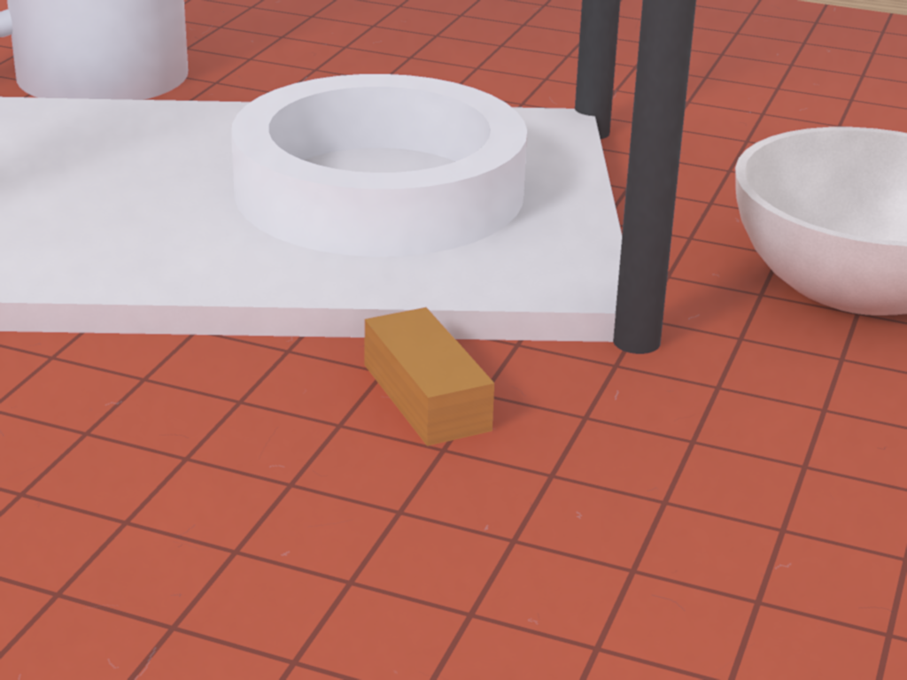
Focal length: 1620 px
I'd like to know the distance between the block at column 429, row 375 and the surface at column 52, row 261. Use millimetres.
Roughly 142 mm.
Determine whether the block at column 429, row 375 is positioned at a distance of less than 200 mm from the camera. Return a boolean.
False
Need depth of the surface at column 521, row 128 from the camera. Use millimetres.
556 mm or so.
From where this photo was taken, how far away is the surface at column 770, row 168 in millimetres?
Depth: 545 mm.
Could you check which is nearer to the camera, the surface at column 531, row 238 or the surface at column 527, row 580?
Should be the surface at column 527, row 580.
